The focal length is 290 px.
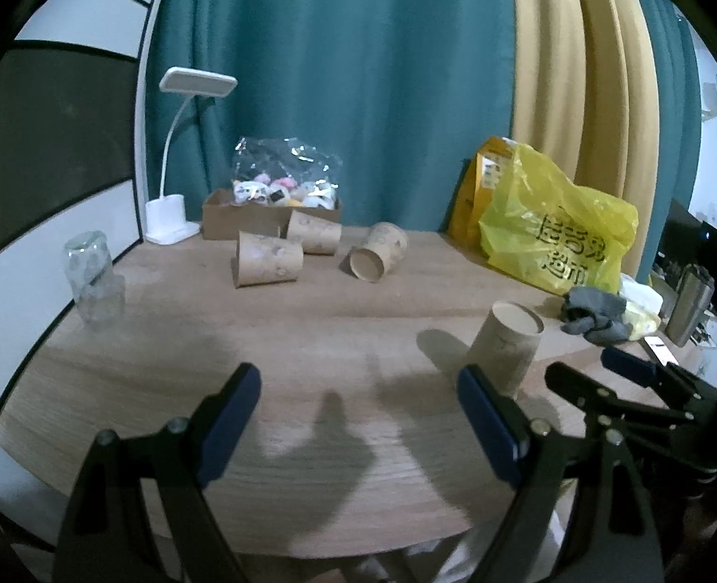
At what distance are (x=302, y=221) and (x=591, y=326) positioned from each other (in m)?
0.48

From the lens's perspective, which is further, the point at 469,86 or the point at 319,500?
the point at 469,86

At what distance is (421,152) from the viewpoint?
21.97 inches

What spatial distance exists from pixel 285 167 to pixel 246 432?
0.46 m

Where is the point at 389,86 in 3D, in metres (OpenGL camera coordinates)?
(0.066, 0.437, -0.493)

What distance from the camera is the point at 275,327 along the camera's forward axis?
29.4cm

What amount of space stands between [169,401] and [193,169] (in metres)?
0.48

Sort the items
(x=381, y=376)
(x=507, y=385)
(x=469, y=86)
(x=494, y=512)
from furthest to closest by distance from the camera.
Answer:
(x=469, y=86)
(x=381, y=376)
(x=507, y=385)
(x=494, y=512)

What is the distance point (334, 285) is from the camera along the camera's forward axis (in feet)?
1.27

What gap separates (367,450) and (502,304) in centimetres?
16.8

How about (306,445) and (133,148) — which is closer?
(306,445)

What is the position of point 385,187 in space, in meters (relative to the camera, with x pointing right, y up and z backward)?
(0.062, 0.236, -0.620)

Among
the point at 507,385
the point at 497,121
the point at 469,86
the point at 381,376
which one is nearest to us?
the point at 507,385

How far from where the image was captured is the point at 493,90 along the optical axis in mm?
505

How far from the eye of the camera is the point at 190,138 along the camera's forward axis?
1.423 feet

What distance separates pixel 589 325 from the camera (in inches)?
12.79

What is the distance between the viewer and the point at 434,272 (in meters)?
0.47

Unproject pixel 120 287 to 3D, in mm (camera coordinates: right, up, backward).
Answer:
(-347, 7, -308)

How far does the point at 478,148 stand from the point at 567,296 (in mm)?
403

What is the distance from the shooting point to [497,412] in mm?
78

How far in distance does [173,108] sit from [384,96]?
445 mm

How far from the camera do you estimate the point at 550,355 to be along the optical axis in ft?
0.97
